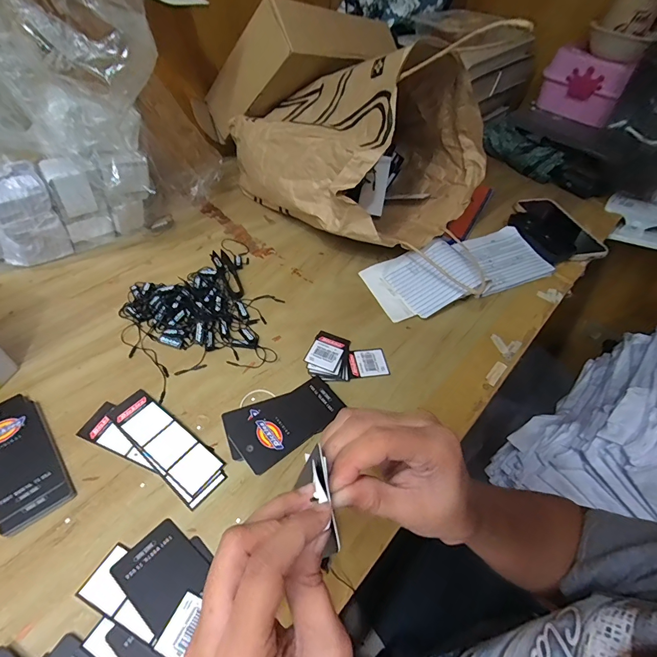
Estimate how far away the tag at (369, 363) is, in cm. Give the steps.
Edges: (348, 363), (387, 363)
Actual size ≈ 4.3 cm
Apparent size = 387 − 348 = 39 px
Focal length ≈ 370 px
Depth = focal length × actual size / apparent size = 370 × 4.3 / 39 = 40.8 cm
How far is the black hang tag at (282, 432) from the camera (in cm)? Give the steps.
Edges: (232, 458), (330, 388)
Actual size ≈ 11.9 cm
Apparent size = √((330 − 232)² + (458 − 388)²) = 120 px
Depth = focal length × actual size / apparent size = 370 × 11.9 / 120 = 36.7 cm
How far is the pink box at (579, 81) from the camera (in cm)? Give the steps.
Edges: (543, 72), (620, 95)
Actual size ≈ 16.7 cm
Apparent size = √((620 − 543)² + (95 − 72)²) = 80 px
Depth = focal length × actual size / apparent size = 370 × 16.7 / 80 = 77.2 cm
